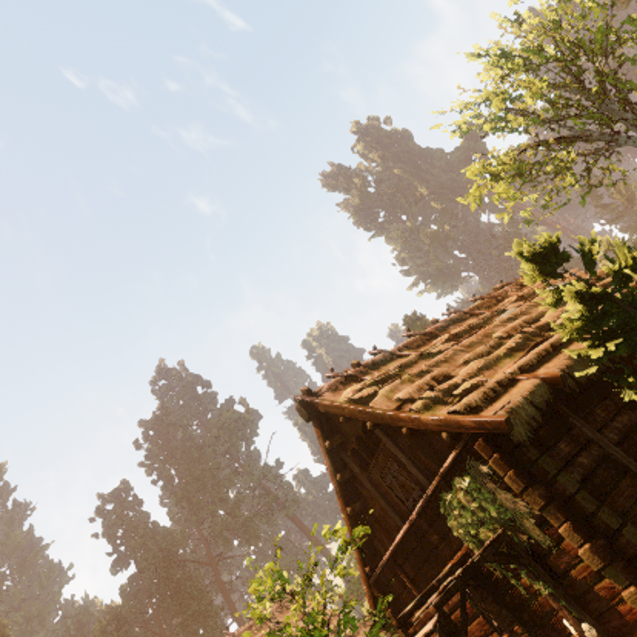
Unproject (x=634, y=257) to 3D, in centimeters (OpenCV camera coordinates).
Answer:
(588, -124, 994)

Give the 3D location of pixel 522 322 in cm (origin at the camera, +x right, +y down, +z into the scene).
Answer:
(595, -3, 1558)

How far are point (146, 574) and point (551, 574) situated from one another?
61.9 metres

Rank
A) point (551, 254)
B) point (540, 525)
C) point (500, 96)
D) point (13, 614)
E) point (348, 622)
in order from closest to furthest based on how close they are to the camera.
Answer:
point (540, 525) < point (551, 254) < point (348, 622) < point (500, 96) < point (13, 614)

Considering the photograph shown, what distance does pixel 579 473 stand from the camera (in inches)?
405

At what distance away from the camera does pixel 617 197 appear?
6591 cm

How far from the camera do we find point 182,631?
5663 centimetres

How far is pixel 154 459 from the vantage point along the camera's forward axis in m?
71.7

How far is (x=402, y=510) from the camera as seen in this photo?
1416cm

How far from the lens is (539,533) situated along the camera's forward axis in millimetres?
10388

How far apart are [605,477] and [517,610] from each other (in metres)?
3.57

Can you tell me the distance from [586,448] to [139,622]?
68926 mm

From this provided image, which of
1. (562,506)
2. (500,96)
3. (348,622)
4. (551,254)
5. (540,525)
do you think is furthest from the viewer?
(500,96)

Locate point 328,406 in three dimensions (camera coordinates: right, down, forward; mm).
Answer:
(176, 2323, 14087)

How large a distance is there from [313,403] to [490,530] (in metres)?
5.29

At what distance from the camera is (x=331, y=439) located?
49.0 feet

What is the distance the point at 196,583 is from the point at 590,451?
6356cm

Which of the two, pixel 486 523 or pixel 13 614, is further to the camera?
pixel 13 614

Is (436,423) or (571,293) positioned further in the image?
(436,423)

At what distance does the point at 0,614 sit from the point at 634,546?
96385 millimetres

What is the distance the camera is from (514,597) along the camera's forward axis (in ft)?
38.1

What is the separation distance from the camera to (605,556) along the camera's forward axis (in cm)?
921

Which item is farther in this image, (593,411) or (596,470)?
(593,411)
